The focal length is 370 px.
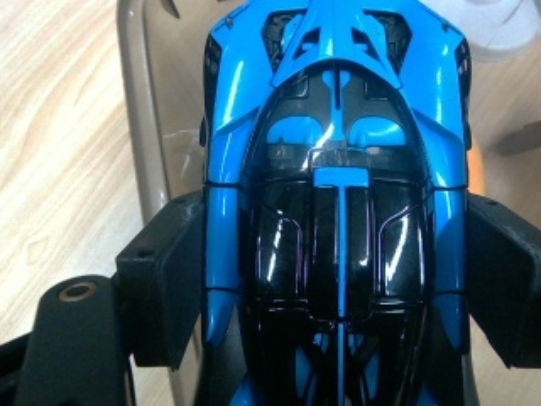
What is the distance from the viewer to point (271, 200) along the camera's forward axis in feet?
0.290

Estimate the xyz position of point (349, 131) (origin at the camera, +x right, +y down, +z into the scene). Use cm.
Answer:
(1.9, -1.8, 8.9)

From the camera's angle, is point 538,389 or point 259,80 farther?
point 538,389

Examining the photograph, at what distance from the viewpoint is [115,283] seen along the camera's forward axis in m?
0.072

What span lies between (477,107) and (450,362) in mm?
233

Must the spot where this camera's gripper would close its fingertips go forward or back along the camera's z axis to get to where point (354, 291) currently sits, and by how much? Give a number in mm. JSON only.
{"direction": "back", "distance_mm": 31}

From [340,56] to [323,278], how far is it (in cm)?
5.5

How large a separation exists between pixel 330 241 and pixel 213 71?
0.172 ft

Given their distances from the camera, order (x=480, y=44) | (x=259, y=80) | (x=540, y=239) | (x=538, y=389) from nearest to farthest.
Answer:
1. (x=540, y=239)
2. (x=259, y=80)
3. (x=538, y=389)
4. (x=480, y=44)

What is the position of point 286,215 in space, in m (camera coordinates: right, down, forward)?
(0.004, 0.003, 0.087)

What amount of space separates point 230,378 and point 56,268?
0.217 metres

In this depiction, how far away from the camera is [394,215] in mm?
85

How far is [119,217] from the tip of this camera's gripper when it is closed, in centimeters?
18.9

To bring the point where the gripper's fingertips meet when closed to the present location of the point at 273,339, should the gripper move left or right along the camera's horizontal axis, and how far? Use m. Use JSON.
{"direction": "left", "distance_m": 0.017}

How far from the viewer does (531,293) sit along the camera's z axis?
2.64 inches

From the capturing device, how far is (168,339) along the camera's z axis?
74mm

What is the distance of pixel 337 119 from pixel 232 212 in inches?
1.36

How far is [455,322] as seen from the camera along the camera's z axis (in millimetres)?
83

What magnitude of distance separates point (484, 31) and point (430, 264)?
25.2 cm

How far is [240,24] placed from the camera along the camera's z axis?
96 millimetres

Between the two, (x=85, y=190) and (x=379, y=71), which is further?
(x=85, y=190)

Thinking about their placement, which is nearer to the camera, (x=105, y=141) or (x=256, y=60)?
(x=256, y=60)

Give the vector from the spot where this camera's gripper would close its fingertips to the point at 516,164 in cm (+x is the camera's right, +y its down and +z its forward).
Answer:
(15.7, -3.5, 13.4)

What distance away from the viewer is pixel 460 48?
91mm

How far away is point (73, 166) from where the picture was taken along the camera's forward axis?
268mm

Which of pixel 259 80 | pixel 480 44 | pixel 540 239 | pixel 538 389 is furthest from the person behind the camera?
pixel 480 44

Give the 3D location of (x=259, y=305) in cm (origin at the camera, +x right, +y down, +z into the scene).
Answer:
(-0.2, 2.4, 8.5)
